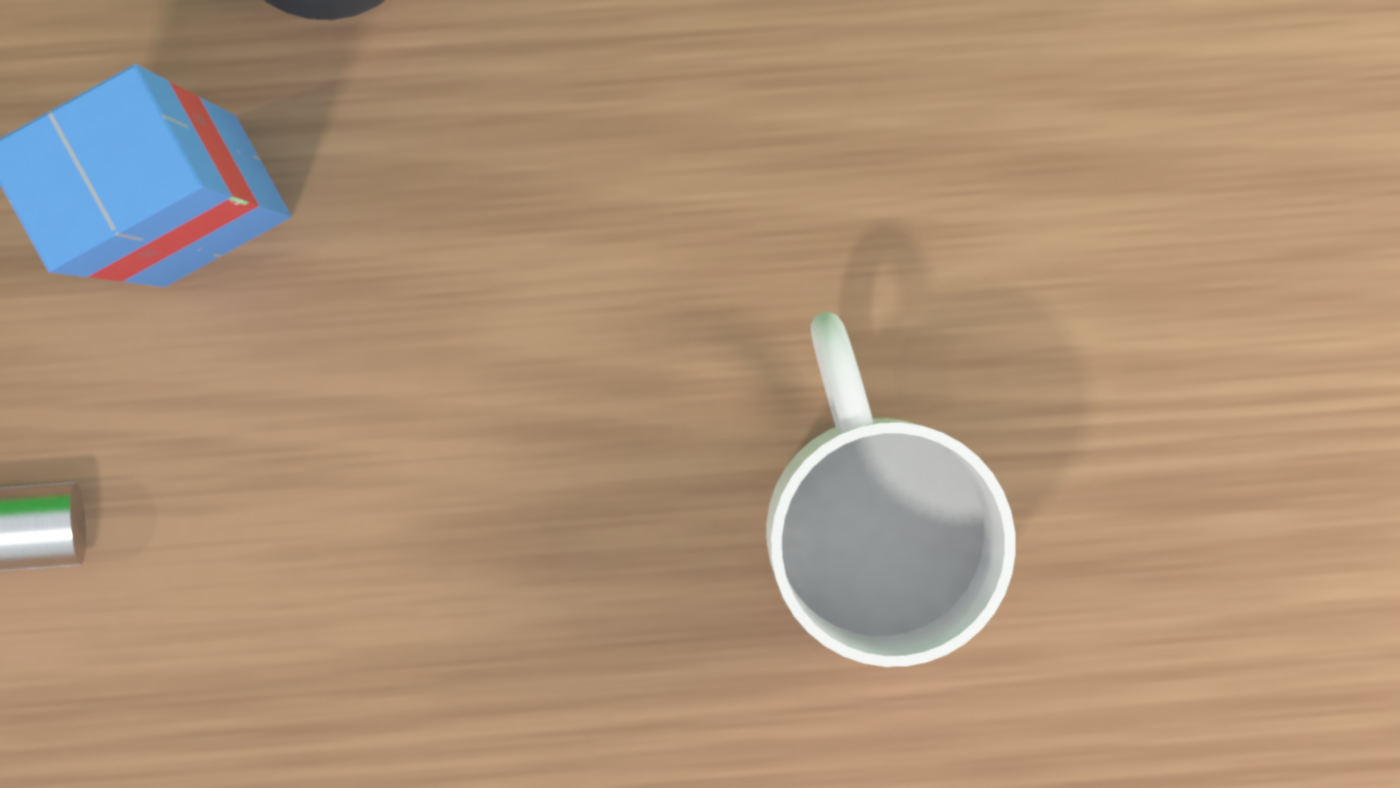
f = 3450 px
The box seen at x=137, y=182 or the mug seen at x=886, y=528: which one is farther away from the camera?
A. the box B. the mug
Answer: B.
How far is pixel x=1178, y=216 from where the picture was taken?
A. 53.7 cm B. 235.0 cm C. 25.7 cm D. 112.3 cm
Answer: D.
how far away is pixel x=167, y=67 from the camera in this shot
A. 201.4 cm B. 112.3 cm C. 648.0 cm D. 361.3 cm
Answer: B.
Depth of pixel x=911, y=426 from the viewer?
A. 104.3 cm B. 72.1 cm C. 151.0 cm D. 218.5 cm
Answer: A.
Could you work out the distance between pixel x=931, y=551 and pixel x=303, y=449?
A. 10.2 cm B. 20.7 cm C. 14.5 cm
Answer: B.
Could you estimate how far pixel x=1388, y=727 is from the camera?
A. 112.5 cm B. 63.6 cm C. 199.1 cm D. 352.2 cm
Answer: A.
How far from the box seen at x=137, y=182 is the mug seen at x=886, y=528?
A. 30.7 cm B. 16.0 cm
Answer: A.
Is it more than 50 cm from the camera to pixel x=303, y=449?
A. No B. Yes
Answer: B.
